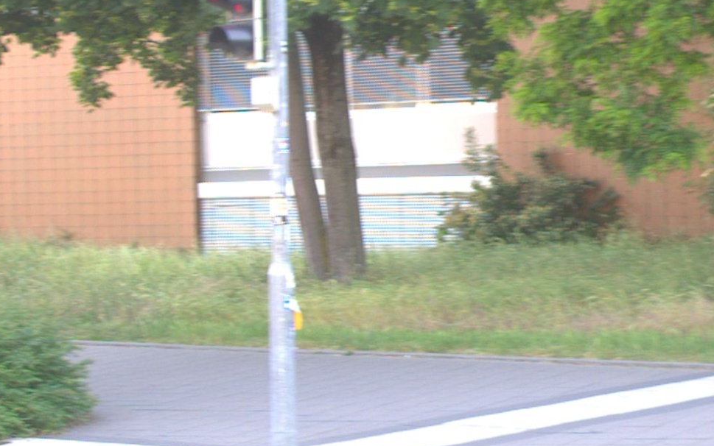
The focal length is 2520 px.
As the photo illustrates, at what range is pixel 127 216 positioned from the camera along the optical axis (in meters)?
44.2

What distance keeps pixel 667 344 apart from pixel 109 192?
2343 cm

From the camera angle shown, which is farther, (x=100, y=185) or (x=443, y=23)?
(x=100, y=185)

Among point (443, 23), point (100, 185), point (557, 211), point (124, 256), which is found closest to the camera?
point (443, 23)

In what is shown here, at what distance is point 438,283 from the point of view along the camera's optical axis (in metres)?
28.6

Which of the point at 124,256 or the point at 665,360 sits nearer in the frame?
the point at 665,360

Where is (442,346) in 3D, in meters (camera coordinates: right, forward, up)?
(0.81, 23.77, -1.15)

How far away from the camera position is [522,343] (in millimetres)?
23317

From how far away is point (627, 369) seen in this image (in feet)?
70.8

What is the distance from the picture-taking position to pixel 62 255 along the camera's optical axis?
1459 inches

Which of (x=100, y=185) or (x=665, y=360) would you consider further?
(x=100, y=185)

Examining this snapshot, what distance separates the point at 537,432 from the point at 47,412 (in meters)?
3.82

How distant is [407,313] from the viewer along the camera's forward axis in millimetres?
25748

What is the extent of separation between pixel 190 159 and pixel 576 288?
18.7m

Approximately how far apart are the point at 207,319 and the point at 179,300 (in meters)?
0.93

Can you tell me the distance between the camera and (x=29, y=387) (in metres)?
19.2

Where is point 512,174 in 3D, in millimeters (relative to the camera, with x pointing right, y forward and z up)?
(2403, 38930, 749)

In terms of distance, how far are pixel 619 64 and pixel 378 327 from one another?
4289 mm

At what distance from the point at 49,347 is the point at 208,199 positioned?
23.7m

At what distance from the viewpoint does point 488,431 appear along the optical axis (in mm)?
17941

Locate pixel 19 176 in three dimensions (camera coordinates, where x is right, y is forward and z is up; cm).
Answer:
(-605, 4541, 83)

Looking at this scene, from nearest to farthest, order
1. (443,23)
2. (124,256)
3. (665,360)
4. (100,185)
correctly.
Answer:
1. (665,360)
2. (443,23)
3. (124,256)
4. (100,185)

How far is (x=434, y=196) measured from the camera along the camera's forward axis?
41124 millimetres
